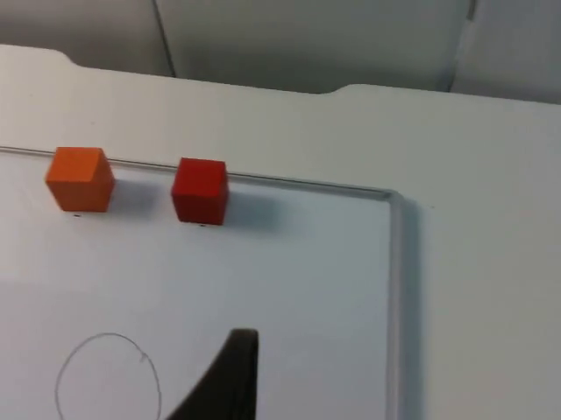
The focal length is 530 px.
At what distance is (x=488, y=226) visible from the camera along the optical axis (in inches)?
22.43

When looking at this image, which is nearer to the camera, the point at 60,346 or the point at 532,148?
the point at 60,346

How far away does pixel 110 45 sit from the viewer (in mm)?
789

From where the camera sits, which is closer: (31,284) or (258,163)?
(31,284)

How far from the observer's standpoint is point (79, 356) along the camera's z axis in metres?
0.494

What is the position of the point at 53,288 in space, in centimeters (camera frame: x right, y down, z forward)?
(-22.4, 6.3, 53.5)

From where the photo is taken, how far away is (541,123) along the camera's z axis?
0.651 metres

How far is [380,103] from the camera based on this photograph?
2.233 feet

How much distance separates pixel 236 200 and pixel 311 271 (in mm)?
122

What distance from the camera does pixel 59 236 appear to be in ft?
1.866

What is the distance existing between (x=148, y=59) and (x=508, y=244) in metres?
0.556

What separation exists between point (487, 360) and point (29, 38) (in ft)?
2.530

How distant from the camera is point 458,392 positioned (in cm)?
47.2

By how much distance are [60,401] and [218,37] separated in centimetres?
50.0

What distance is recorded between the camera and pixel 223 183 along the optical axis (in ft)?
1.819

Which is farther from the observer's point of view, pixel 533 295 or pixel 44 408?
pixel 533 295

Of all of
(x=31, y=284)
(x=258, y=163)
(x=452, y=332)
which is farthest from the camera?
(x=258, y=163)

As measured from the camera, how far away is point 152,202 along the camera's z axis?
59.2 cm

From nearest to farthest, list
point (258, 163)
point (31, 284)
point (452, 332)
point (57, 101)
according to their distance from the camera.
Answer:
point (452, 332), point (31, 284), point (258, 163), point (57, 101)

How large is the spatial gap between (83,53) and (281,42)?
313mm

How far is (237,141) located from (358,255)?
0.703 feet

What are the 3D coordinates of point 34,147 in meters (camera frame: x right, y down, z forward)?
(-0.296, -0.095, 0.651)

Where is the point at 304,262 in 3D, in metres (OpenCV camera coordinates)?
(0.025, 0.038, 0.545)
